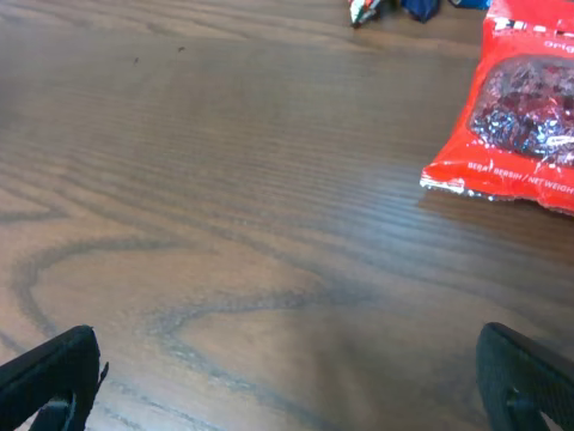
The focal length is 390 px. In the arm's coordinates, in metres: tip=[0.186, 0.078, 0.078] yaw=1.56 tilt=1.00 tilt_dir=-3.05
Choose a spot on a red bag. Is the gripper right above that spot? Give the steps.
Red bag: at (556, 143)
Going straight down, the gripper lands at: (312, 401)
Error right in the image ≈ 0.122 m
Error up in the image ≈ 0.104 m
Image right, in the arm's axes = (cos(yaw), sin(yaw)) = (cos(1.56), sin(1.56)) = (0.011, 1.000)
Image up, in the arm's axes = (-sin(yaw), cos(yaw)) = (-1.000, 0.011)
Move = error right * image right + error up * image up = 0.122 * (0.011, 1.000) + 0.104 * (-1.000, 0.011) = (-0.103, 0.123) m
New position = tip + move = (0.186, 0.078) + (-0.103, 0.123) = (0.083, 0.201) m
Length of the move = sqrt((-0.103)^2 + 0.123^2) = 0.160 m
Lined up (within 0.02 m)? 0.160 >= 0.02, so no
